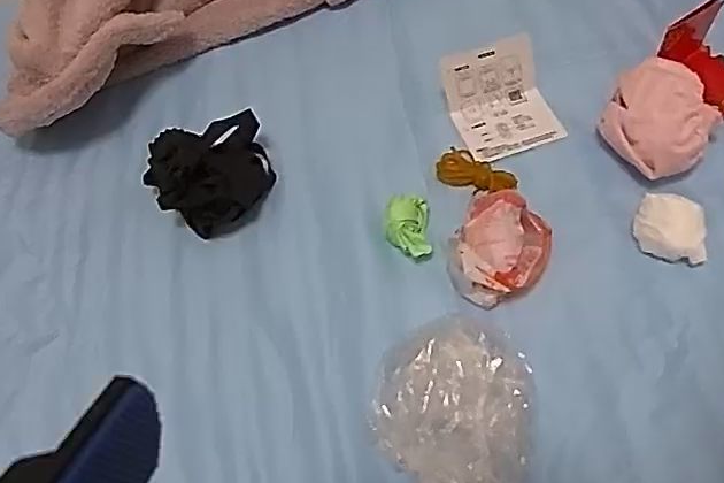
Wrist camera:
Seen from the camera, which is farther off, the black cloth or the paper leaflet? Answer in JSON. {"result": "paper leaflet"}
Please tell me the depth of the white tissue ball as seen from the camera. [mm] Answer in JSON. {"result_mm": 524}
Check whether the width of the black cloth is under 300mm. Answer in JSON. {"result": true}
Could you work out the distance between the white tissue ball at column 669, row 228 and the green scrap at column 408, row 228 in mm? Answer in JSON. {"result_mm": 203}
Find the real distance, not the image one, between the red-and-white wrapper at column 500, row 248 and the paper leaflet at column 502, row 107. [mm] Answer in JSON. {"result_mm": 191}
